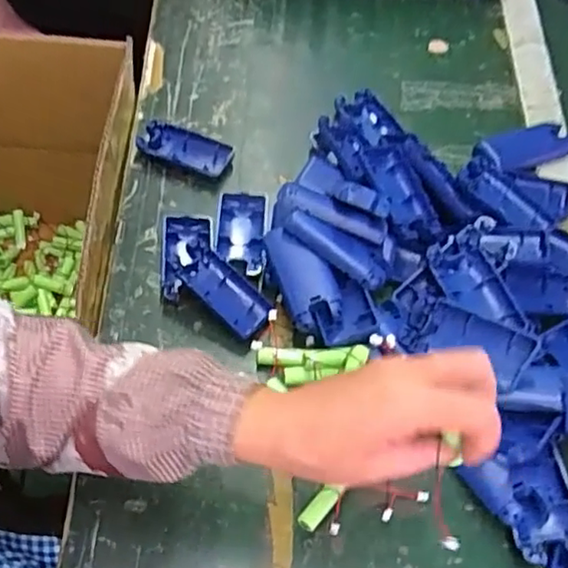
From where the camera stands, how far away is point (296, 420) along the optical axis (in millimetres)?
328

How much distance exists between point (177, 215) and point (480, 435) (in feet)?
1.229

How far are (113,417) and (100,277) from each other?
254 mm

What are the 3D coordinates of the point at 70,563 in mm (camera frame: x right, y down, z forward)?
(-154, 200, 391)

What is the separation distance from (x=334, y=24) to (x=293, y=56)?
2.64 inches

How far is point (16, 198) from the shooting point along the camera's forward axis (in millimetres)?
811

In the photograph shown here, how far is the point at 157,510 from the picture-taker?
428 millimetres

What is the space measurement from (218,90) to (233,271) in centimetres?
25.2

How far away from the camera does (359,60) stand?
0.764 meters

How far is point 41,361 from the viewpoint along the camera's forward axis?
0.349 metres

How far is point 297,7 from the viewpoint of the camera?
82.8 cm

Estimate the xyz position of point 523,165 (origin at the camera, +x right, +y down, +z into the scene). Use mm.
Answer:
(224, -99, 683)

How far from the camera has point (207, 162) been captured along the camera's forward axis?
64.3 cm

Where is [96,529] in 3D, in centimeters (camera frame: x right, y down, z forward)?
(-13.9, 18.0, 41.2)

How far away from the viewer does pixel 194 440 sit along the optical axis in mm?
335

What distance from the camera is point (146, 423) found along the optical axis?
1.092 ft
